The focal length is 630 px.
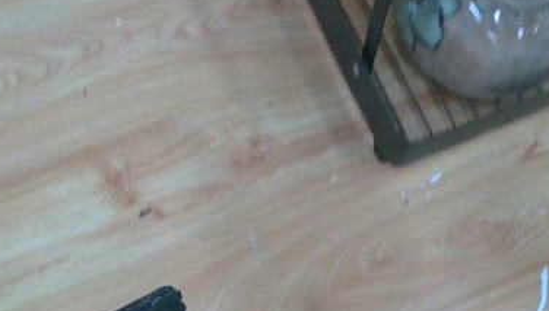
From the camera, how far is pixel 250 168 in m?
0.43

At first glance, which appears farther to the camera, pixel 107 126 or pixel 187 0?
pixel 187 0

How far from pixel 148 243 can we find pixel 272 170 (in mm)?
92

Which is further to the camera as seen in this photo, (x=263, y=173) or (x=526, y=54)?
(x=263, y=173)

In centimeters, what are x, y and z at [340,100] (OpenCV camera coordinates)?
(4.8, -3.9, 44.7)

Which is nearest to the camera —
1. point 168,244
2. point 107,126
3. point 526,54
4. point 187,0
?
point 526,54

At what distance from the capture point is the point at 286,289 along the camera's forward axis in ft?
1.32

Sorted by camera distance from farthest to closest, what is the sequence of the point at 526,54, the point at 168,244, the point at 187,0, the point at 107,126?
the point at 187,0, the point at 107,126, the point at 168,244, the point at 526,54

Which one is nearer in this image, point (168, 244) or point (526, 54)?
point (526, 54)

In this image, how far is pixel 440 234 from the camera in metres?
0.41

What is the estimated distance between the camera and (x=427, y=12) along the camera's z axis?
39.4 cm

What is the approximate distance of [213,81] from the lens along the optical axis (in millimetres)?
450

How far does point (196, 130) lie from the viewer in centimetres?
43.8

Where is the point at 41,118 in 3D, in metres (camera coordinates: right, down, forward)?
(-0.149, -0.022, 0.441)

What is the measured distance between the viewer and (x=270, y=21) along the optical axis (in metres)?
0.47

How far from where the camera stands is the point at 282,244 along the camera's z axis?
41.2 cm

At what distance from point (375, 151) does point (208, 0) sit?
0.16m

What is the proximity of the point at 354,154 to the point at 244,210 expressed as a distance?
8.4 cm

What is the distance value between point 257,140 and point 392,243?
0.11 meters

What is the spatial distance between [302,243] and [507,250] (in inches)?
5.50

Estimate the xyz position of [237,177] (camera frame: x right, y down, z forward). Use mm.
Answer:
(-23, 15, 428)

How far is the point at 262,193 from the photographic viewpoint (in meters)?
0.42

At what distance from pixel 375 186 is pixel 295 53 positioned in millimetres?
111
